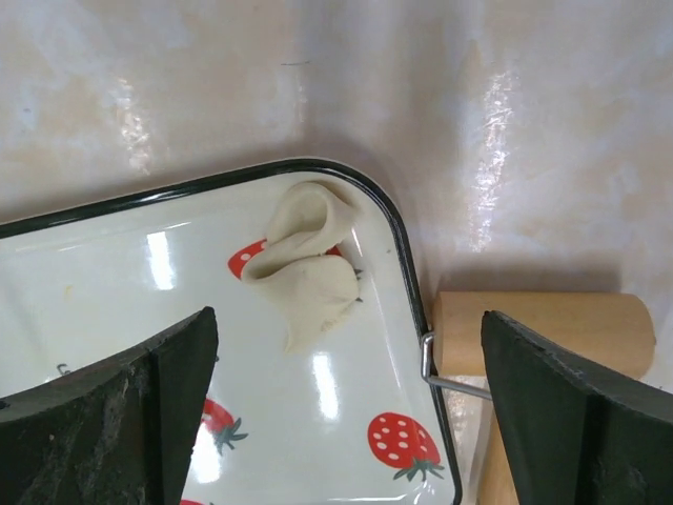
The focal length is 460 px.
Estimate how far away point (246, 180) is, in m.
0.214
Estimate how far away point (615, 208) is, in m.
0.210
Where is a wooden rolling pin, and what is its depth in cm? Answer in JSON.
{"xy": [597, 323], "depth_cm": 20.6}
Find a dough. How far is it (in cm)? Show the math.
Location: (306, 281)
Edge pixels: (266, 239), (351, 303)
Size in pixels = sqrt((351 - 266)^2 + (303 - 239)^2) = 106 px
Actual size: about 5.5 cm
Distance from the camera = focal length * actual size / size in pixels = 460 * 5.5 / 106 = 23.9 cm
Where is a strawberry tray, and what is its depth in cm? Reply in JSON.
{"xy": [43, 288], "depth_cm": 25.2}
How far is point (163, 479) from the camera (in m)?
0.106
